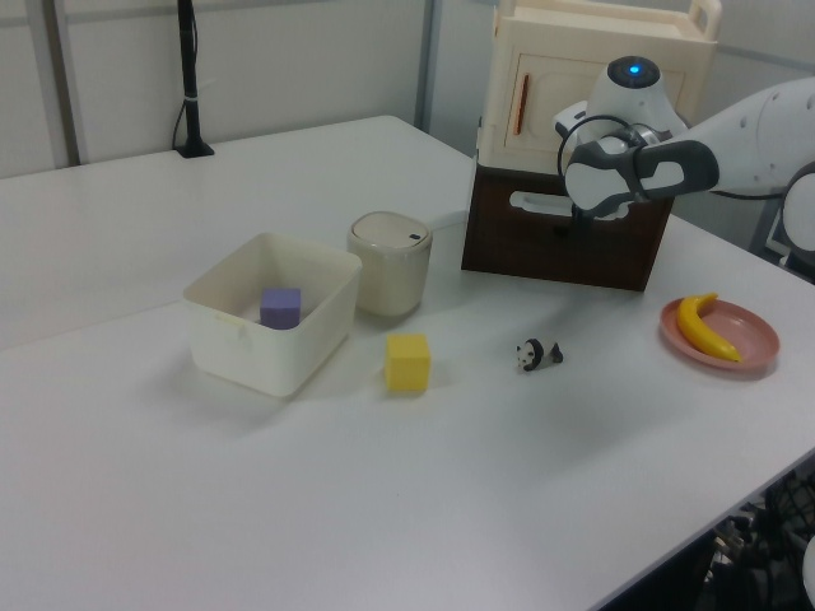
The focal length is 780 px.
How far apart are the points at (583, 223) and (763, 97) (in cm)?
44.6
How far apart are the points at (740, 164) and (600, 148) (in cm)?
21.3
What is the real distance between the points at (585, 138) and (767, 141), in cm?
36.2
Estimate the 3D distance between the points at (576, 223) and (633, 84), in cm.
27.8
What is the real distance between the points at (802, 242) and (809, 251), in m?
0.009
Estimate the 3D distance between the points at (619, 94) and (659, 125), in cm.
6.5
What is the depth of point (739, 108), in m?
0.830
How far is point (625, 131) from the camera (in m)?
1.028
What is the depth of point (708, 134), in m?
0.846
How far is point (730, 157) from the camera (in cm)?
83.2
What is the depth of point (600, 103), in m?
1.052
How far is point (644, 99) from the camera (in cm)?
101.2
